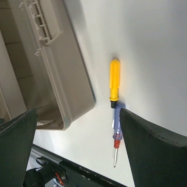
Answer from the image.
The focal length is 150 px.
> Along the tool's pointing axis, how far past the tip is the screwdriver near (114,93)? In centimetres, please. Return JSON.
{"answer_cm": 11.4}
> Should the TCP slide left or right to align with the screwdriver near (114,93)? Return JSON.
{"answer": "right"}
